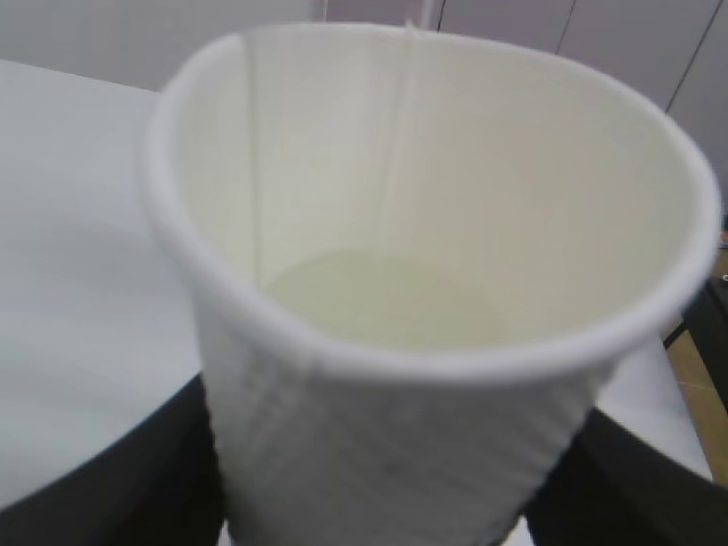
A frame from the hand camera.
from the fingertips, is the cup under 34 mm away Nope.
